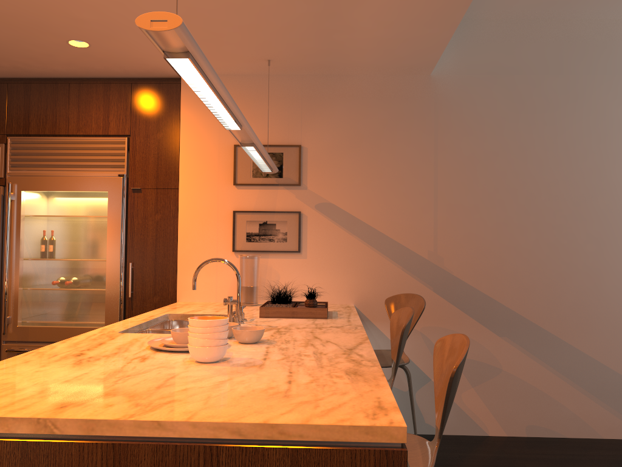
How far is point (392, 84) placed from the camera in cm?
394

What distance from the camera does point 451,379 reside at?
143cm

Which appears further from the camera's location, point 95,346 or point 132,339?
point 132,339

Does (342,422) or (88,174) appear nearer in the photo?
(342,422)

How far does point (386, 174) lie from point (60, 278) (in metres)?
2.53

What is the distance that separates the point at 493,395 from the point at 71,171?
11.5 ft

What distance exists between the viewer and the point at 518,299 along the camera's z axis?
3.85m

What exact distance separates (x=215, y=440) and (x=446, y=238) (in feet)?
9.71

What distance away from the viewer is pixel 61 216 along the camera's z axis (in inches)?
159

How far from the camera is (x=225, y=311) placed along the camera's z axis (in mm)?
3384

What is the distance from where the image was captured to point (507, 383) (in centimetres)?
384

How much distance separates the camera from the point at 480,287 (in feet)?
12.7

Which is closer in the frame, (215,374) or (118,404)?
(118,404)

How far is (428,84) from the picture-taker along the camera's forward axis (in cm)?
393

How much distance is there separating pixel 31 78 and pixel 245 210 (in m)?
1.95

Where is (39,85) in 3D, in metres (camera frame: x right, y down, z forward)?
(-2.05, -1.12, 4.07)

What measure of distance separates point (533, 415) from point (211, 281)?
2.49 meters

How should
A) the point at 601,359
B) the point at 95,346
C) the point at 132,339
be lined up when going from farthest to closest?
the point at 601,359 > the point at 132,339 > the point at 95,346

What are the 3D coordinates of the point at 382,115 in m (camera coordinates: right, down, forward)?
(0.53, -0.86, 3.93)

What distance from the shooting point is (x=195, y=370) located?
172 cm

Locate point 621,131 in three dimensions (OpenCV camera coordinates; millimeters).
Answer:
(2230, -735, 3866)

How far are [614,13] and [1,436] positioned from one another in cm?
434

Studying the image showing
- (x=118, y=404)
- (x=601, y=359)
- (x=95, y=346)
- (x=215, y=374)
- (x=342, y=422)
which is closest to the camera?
(x=342, y=422)
